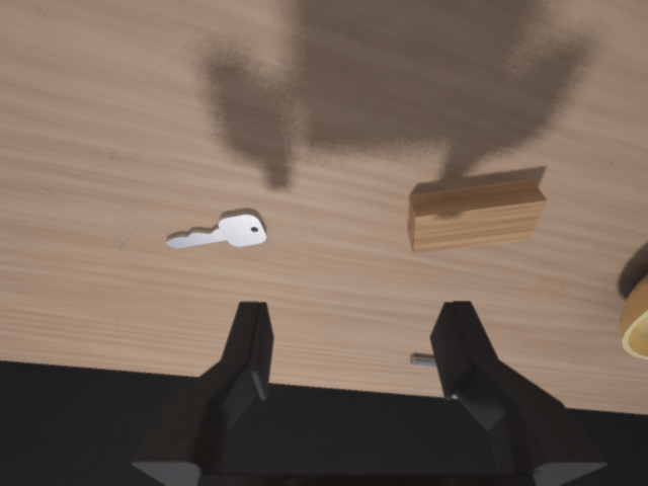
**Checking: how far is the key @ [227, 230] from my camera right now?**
0.165 m

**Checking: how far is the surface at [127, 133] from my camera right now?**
0.130 m

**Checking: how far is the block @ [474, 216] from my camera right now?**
0.147 m

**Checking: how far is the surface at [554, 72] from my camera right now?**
0.117 m

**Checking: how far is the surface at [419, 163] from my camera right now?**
0.143 m

